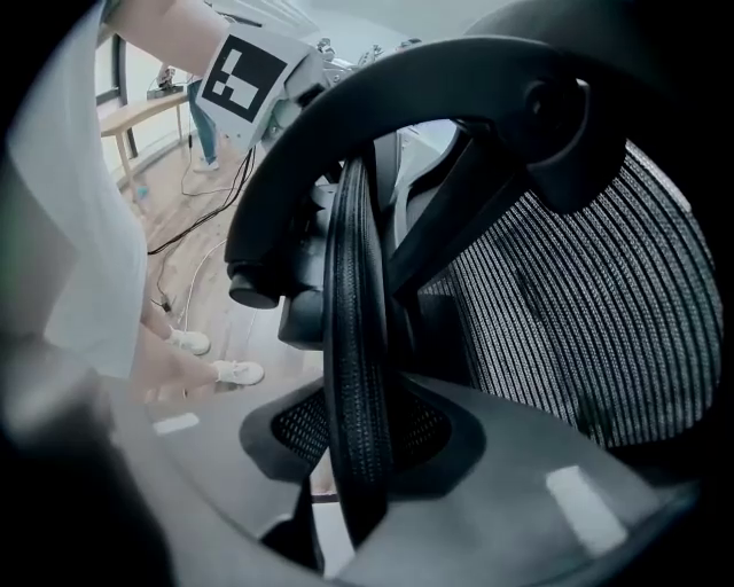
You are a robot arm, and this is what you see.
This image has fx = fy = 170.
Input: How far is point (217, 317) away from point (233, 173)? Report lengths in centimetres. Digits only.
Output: 149.5
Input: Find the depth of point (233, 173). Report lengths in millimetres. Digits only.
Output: 1270
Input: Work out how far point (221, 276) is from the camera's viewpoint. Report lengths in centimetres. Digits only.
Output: 87.4
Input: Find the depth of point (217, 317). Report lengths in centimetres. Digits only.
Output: 77.3
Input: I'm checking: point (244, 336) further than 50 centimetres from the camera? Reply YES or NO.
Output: YES
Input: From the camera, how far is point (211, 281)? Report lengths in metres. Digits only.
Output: 0.832
